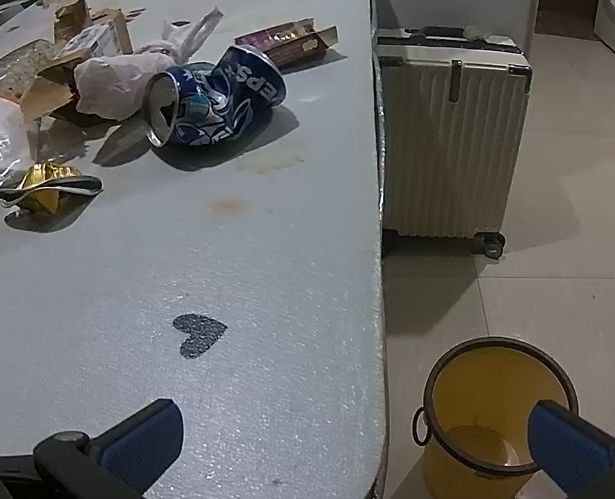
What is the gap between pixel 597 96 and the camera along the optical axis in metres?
2.099

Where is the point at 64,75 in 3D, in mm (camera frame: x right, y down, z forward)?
(-204, -147, 386)

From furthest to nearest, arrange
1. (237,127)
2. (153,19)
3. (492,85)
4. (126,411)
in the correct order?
(492,85) → (153,19) → (237,127) → (126,411)

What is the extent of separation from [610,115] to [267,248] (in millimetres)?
2218

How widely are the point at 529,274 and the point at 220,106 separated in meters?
1.140

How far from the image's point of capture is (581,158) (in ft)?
5.555

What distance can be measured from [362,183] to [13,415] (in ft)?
0.795

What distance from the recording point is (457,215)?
4.171 ft

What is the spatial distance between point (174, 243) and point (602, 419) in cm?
103.3

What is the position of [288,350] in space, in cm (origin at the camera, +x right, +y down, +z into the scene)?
(-0.9, 4.6, 23.4)

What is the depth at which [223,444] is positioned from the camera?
0.200 metres

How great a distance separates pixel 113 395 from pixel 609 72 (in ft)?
9.443

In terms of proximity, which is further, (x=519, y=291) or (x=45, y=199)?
(x=519, y=291)

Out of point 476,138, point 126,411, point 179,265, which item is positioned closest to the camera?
point 126,411

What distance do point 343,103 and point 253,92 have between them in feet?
0.277

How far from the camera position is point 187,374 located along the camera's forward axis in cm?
22.8

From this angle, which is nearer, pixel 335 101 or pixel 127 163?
pixel 127 163

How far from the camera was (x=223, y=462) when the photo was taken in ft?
0.637

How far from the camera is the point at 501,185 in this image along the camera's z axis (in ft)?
3.934

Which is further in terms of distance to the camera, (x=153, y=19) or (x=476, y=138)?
(x=476, y=138)

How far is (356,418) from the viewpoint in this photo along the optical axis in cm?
20.6

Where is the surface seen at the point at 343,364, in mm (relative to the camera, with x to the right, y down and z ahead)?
(16, 51, 227)

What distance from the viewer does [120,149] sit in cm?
39.0
